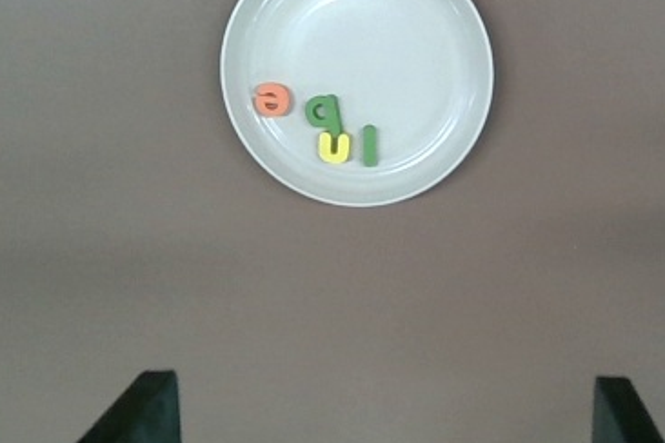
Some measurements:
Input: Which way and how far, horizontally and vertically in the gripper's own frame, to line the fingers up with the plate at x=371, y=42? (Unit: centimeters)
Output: Move the gripper 3.6 cm left and 8.6 cm up.
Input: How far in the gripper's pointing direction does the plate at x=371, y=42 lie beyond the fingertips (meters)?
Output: The plate at x=371, y=42 is 0.378 m ahead.
